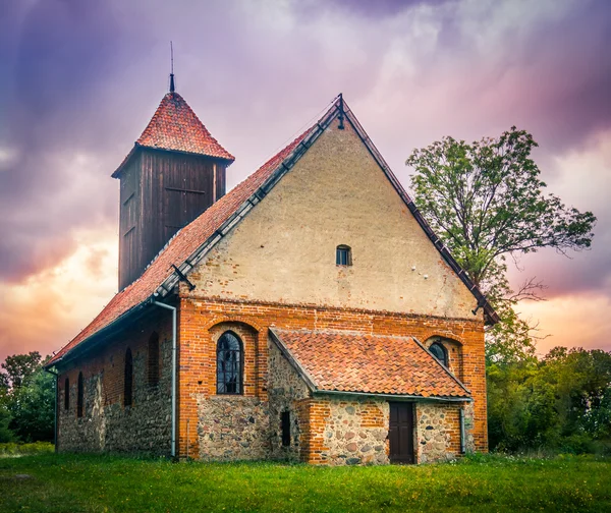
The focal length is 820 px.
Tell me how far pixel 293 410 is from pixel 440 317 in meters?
6.48

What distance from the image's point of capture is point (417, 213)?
81.9 ft

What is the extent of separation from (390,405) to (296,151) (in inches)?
300

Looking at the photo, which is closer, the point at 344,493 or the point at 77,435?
the point at 344,493

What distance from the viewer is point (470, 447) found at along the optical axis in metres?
24.2

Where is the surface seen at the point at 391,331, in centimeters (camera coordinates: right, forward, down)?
(251, 2395, 218)

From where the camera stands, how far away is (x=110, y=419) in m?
26.7

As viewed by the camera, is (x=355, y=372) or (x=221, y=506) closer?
(x=221, y=506)

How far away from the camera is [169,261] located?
25891 millimetres

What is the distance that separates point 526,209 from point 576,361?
19.0 metres

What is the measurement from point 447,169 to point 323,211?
12269mm

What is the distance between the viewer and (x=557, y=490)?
15789 millimetres

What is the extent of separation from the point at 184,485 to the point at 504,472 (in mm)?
7235

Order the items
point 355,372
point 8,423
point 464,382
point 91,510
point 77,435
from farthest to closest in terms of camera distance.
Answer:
point 8,423 > point 77,435 > point 464,382 > point 355,372 > point 91,510

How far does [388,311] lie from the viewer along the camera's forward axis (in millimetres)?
24031

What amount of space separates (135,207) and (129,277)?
9.32ft

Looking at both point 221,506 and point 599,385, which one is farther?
point 599,385

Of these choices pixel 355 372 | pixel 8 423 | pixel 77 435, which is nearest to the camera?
pixel 355 372

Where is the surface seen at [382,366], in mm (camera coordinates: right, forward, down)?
(2038, 21781, 2929)

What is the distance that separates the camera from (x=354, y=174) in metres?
24.4

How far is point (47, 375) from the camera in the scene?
49781 millimetres

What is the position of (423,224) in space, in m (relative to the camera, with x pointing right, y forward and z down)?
(3.58, 25.03, -0.98)

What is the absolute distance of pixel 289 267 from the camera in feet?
74.8
